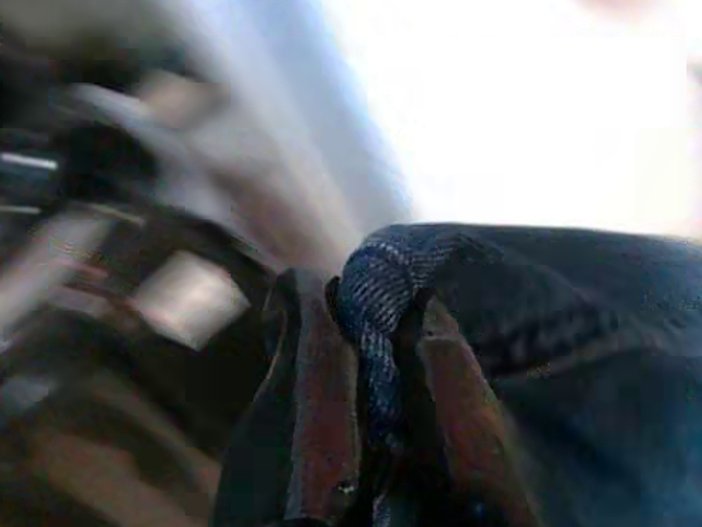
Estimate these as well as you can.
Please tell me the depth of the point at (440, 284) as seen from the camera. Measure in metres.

0.098 m.

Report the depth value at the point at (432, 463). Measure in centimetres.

6.2 cm.

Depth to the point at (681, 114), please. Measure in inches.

15.0 in.

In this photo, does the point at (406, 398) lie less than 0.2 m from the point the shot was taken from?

Yep.

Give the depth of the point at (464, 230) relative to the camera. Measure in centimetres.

10.9 cm.

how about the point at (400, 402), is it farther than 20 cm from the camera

Nope.

